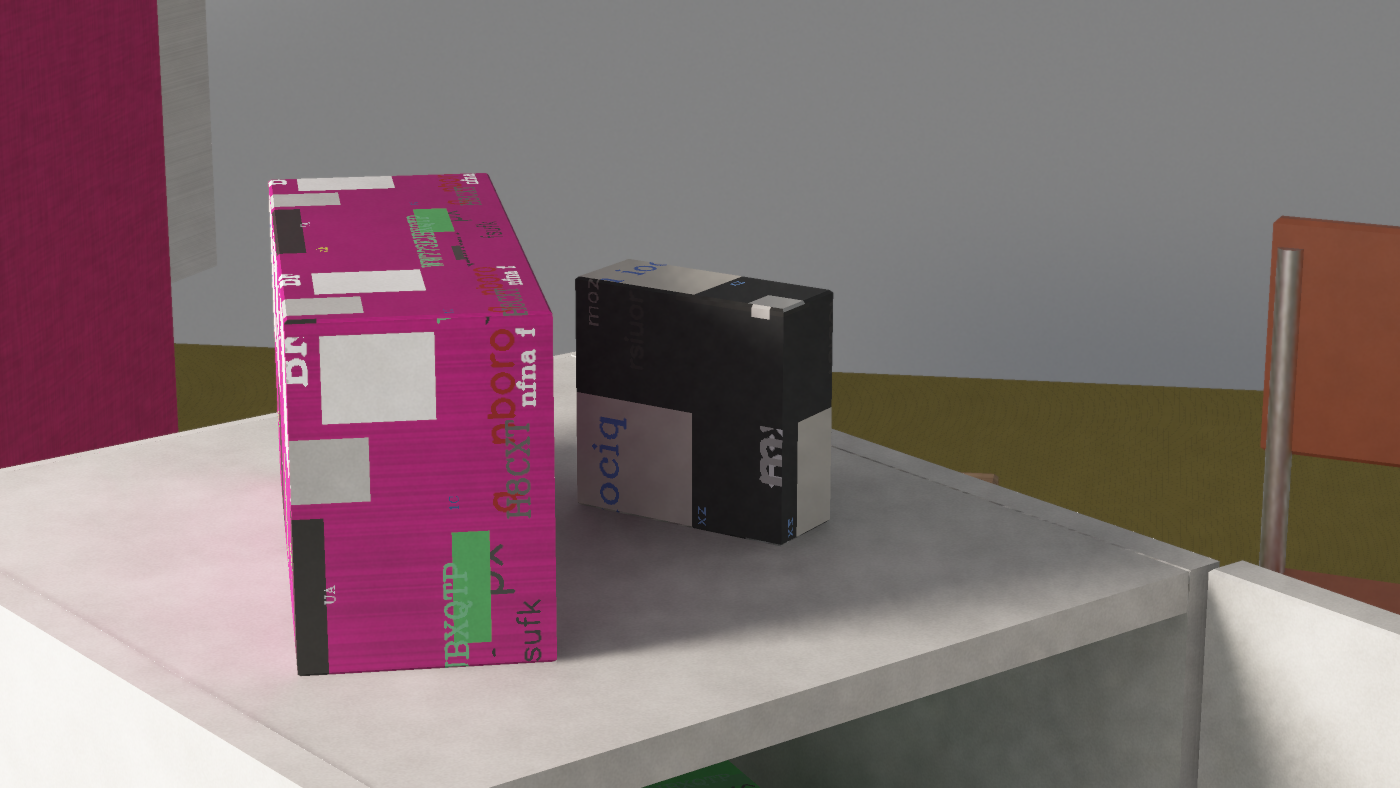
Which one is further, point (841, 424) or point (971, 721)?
point (841, 424)

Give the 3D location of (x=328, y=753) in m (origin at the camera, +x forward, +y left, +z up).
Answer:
(0.702, 0.089, -0.086)

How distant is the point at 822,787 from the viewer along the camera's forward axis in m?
0.978

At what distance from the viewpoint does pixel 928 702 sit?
0.927m

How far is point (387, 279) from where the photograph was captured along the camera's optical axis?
2.509 ft

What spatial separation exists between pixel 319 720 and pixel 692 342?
0.182 metres

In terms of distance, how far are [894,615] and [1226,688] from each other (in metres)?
0.107

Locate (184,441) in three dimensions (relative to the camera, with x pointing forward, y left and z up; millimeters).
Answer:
(947, 167, -15)

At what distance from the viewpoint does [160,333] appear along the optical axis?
258.5 cm

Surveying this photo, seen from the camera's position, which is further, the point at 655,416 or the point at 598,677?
the point at 655,416

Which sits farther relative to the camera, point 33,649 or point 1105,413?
point 1105,413

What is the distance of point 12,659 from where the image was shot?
0.799 metres

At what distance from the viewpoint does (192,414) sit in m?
5.363

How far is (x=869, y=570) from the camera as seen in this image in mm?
829

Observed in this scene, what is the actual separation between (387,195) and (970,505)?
19.8cm

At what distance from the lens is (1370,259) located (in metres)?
3.050

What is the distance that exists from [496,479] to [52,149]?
164.7cm
